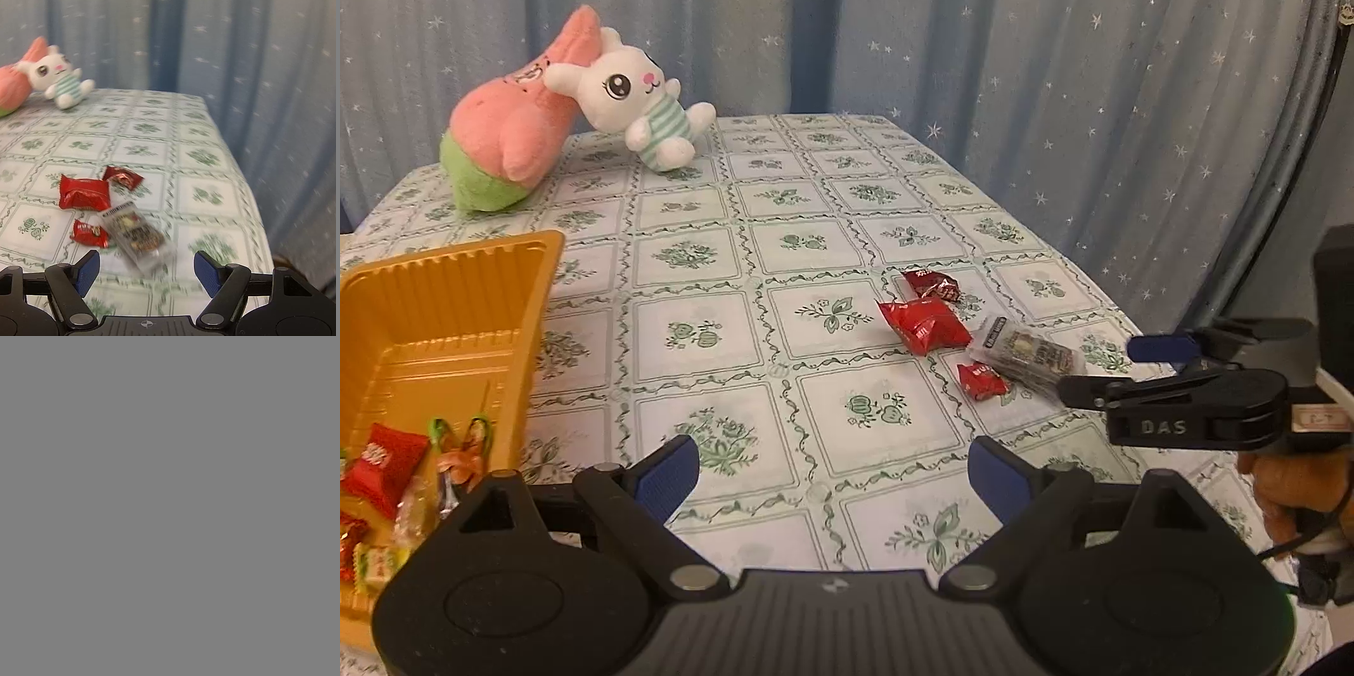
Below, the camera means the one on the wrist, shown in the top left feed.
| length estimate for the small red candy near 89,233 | 0.04 m |
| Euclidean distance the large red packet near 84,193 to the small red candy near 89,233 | 0.05 m |
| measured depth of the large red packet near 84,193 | 0.24 m |
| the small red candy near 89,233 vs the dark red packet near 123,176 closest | the small red candy |
